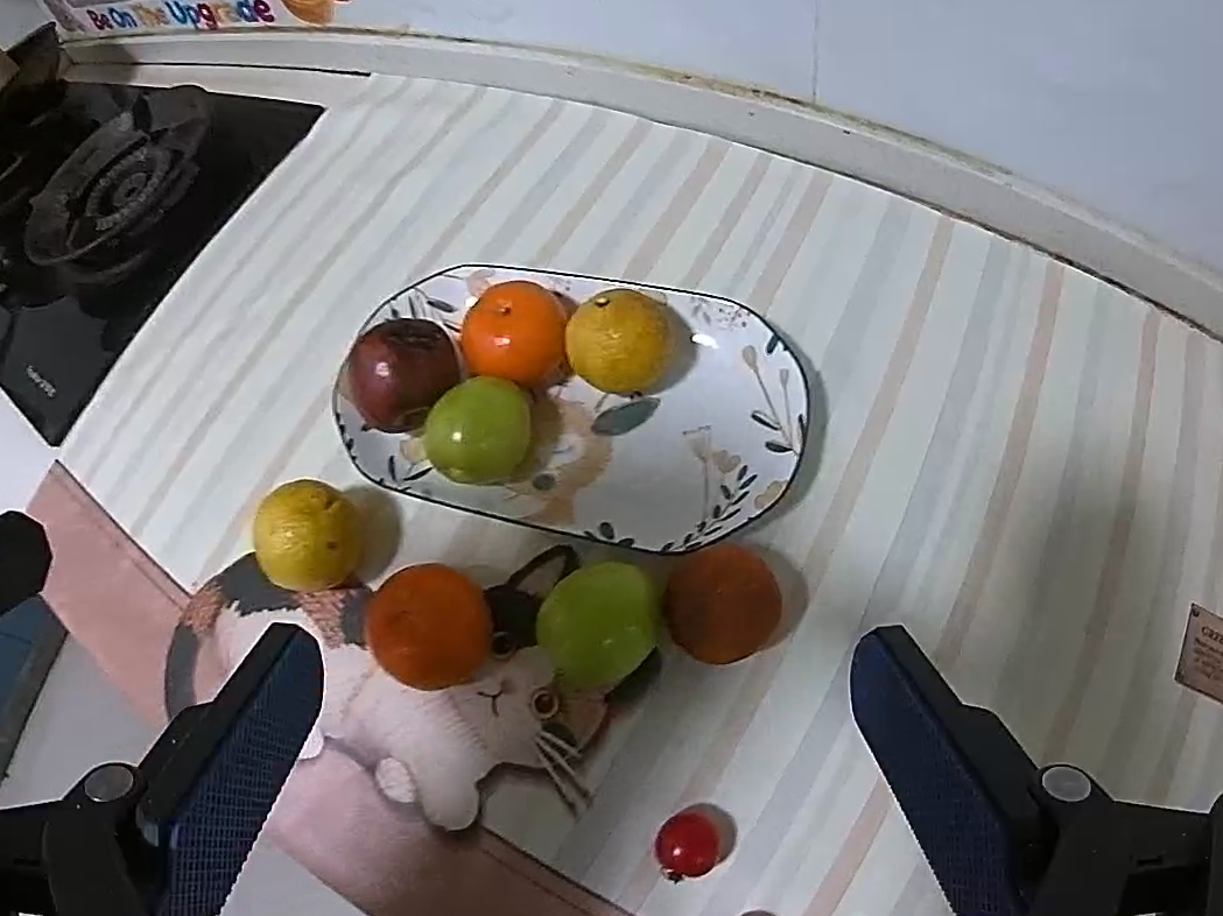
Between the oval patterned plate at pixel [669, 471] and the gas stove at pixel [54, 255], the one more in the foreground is the oval patterned plate.
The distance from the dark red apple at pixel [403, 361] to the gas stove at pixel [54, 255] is nineteen inches.
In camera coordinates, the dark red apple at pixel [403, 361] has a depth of fifteen inches.
